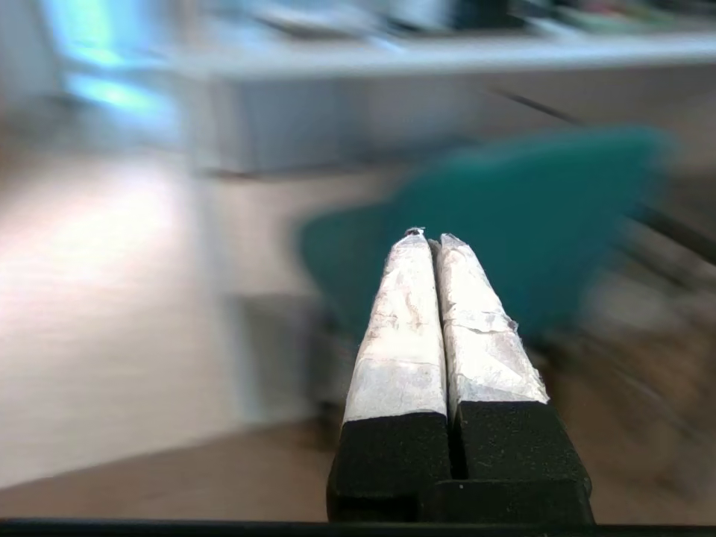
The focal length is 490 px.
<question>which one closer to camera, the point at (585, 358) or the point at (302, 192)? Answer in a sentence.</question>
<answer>Of the point at (585, 358) and the point at (302, 192), the lower depth value goes to the point at (585, 358).</answer>
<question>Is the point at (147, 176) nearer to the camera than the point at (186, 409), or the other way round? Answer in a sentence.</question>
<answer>Between the point at (147, 176) and the point at (186, 409), the nearer to the camera turns out to be the point at (186, 409).</answer>
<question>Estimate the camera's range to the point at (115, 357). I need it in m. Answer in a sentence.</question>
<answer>Measured from the camera, the point at (115, 357) is 1.46m away.</answer>
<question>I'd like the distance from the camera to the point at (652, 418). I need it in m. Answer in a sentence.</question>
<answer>In this image, the depth of the point at (652, 418) is roughly 1.20m.</answer>
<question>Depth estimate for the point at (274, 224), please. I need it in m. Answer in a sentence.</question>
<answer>The z-distance from the camera to the point at (274, 224) is 2.15m.</answer>
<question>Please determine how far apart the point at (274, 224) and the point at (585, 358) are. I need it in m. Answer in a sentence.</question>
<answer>A string stretched from the point at (274, 224) to the point at (585, 358) would measure 1.36m.</answer>
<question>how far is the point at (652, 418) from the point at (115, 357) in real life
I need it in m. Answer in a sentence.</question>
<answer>The estimated distance from the point at (652, 418) to the point at (115, 357) is 1.50m.</answer>
